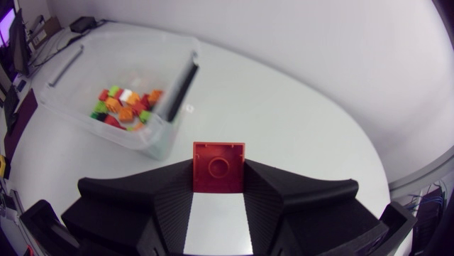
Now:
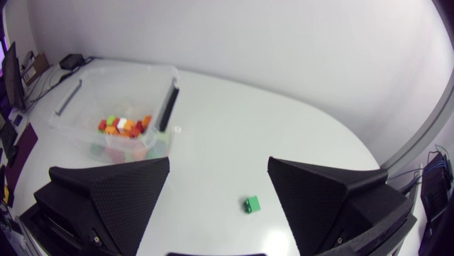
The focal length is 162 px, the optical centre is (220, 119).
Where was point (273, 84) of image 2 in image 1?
[301, 74]
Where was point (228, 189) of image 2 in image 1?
hidden
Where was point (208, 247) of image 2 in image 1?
[206, 248]
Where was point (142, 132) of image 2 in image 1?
[148, 111]
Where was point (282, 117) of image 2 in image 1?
[307, 113]
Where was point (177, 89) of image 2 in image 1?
[196, 67]
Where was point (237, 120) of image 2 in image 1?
[259, 108]
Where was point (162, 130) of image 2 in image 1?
[170, 120]
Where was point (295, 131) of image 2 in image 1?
[318, 131]
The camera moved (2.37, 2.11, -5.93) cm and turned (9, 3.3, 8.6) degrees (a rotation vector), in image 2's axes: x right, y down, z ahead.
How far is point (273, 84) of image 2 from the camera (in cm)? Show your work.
Same point in image 1: (301, 74)
Lens distortion: too large to triangulate
Estimated depth ≈ 55.2 cm
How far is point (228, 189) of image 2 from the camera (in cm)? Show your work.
Same point in image 1: hidden, so can't triangulate
Estimated depth ≈ 33.0 cm
